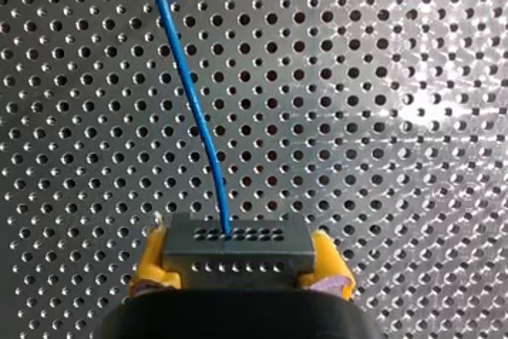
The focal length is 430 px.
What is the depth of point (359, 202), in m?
0.334
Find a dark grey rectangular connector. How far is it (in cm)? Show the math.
Pixel: (258, 258)
Edges: (164, 251), (313, 252)
Apparent span = √((313 − 164)² + (252 − 251)²) = 149 px
Physical span ≈ 4.0 cm
Depth = focal length × physical span / apparent span = 430 × 4.0 / 149 = 11.5 cm
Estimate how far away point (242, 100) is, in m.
0.329
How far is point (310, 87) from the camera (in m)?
0.325
